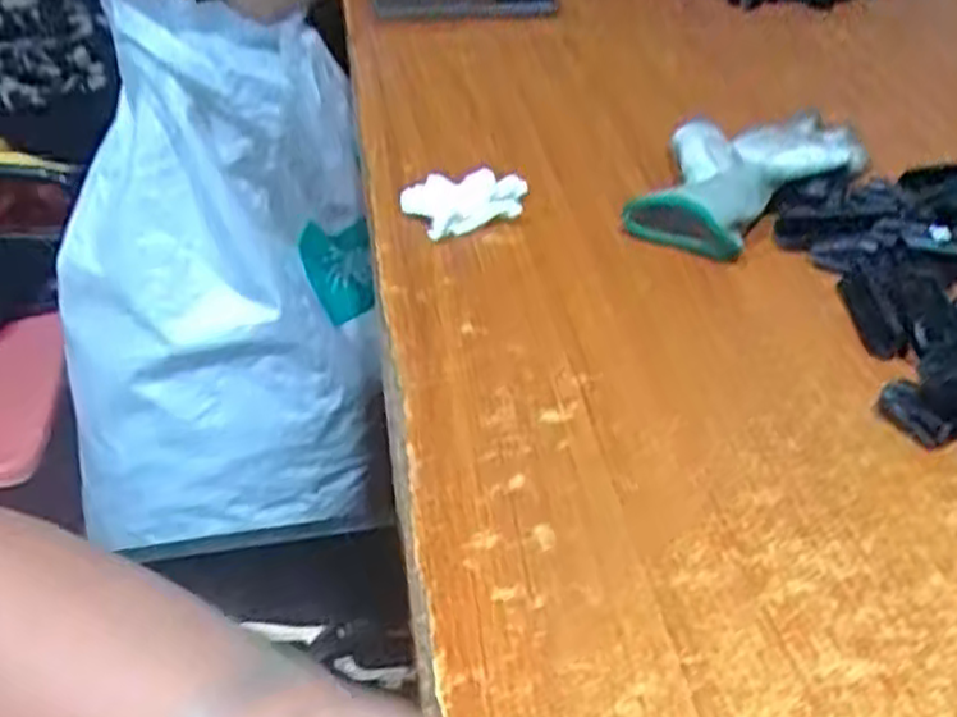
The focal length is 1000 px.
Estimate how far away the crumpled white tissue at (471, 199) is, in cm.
59.1
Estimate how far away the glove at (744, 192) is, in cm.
62.0
